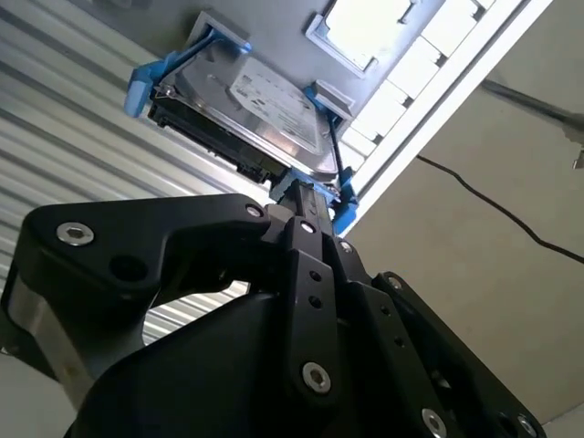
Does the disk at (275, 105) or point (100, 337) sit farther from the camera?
the disk at (275, 105)
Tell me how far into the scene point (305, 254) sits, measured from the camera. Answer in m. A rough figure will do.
0.10m
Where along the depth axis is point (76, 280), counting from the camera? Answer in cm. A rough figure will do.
6cm
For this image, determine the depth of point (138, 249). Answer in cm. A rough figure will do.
7cm
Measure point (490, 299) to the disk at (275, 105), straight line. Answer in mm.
1696mm
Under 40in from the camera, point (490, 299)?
no
